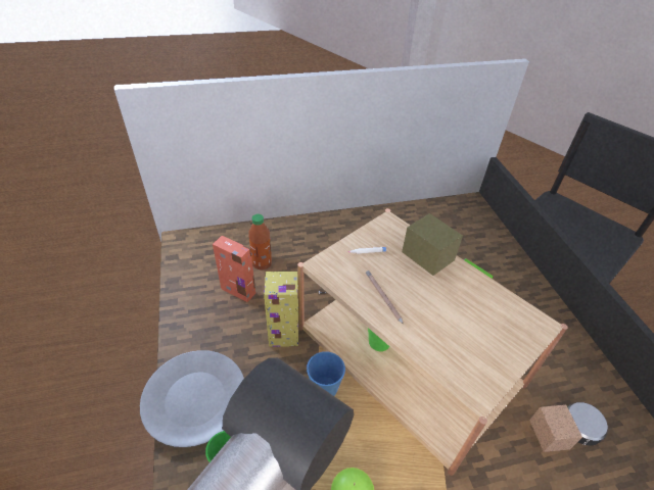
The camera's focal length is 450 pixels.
Which lies at the greater depth: the point at column 11, row 287 or the cup at column 326, row 371? the point at column 11, row 287
the box at column 555, row 428 or the point at column 27, row 303 nearer to camera the box at column 555, row 428
hey which is further back, the point at column 553, row 322 or the point at column 246, row 266 the point at column 246, row 266
What's the 3D distance the box at column 555, row 428 to the plate at column 189, row 397 (cm)? Round it. Spell it out. seventy-seven centimetres
How much distance separates the camera from the plate at column 189, row 397 (cm)? Round it. Spell it out. ninety-nine centimetres
